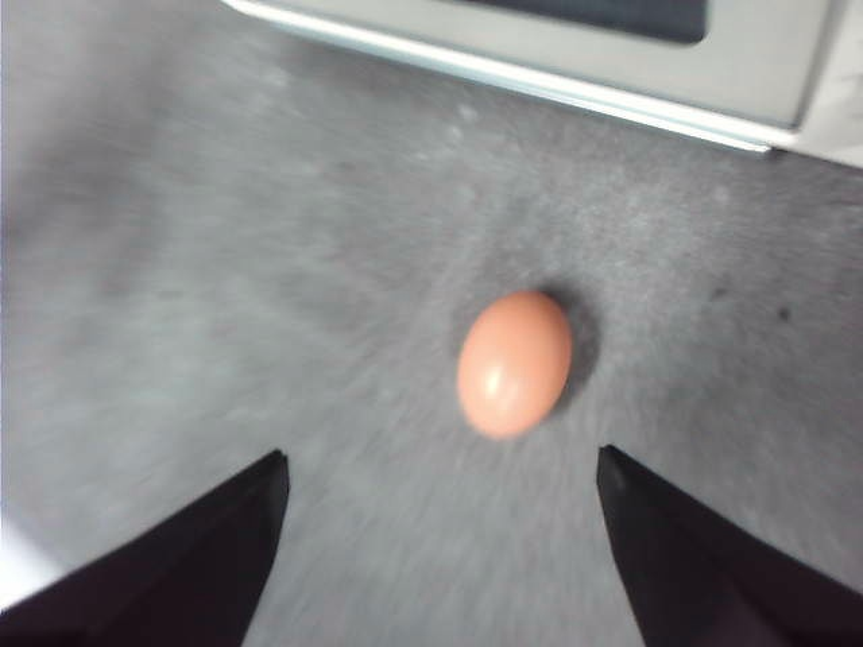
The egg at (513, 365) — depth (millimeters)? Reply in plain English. Around 230 millimeters.
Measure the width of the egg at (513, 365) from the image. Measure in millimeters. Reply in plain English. Something like 44 millimeters.
